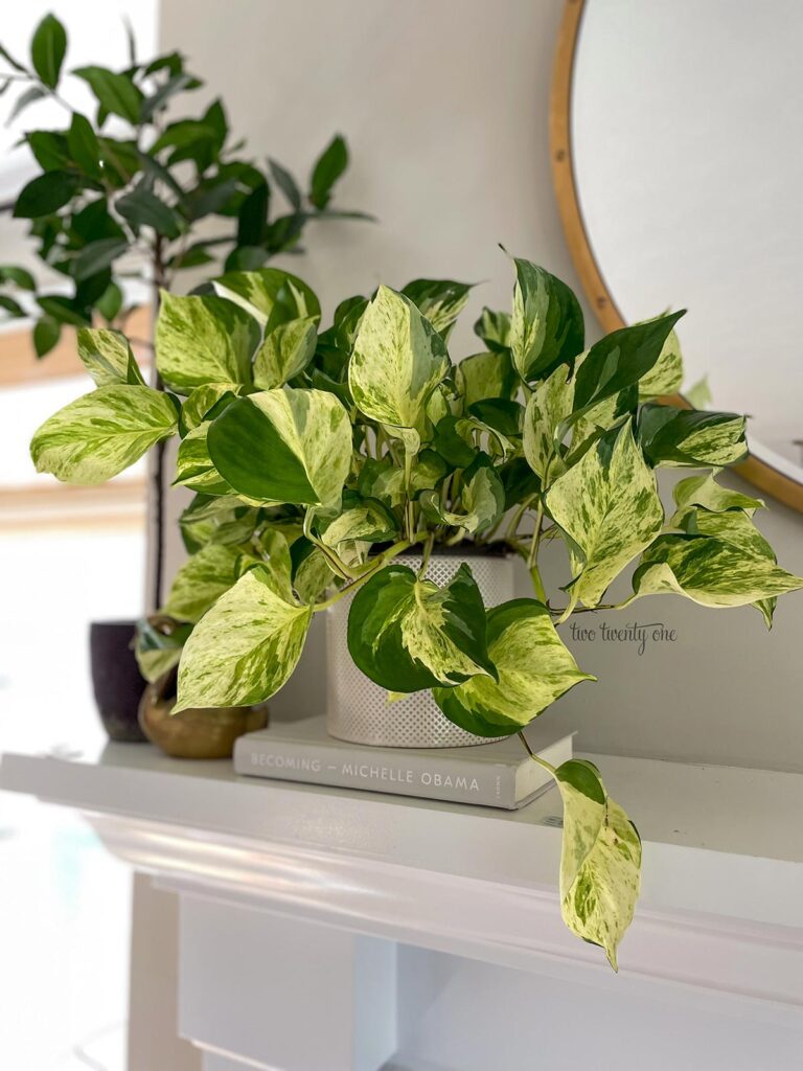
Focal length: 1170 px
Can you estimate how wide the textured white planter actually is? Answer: 16 cm
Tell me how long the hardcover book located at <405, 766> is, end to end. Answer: 26 cm
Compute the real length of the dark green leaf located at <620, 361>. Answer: 11 cm
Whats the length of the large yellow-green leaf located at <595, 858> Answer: 14 cm
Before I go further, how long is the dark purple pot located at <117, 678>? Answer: 13 cm
